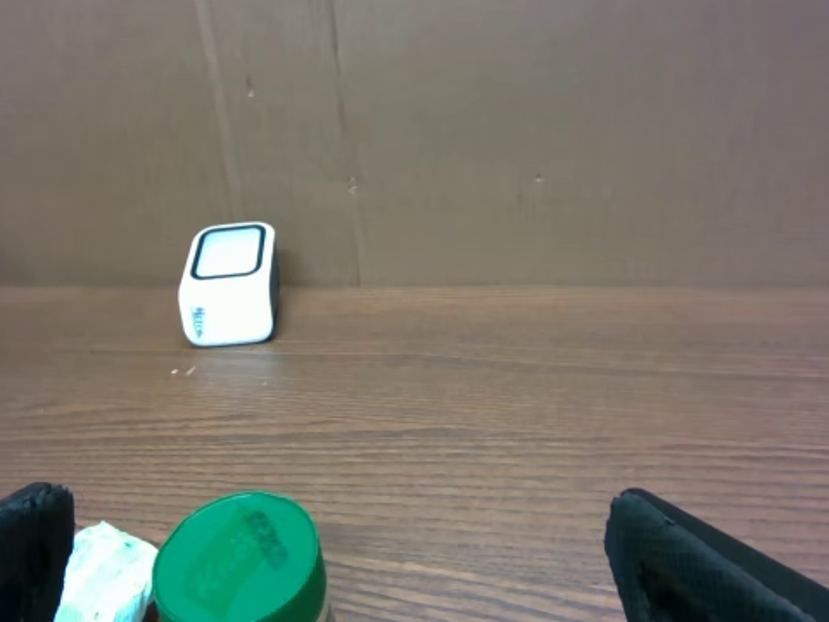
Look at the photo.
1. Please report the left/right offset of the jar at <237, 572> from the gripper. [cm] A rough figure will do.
4 to the left
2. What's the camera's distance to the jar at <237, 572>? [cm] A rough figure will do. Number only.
21
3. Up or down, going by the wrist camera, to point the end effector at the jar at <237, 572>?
down
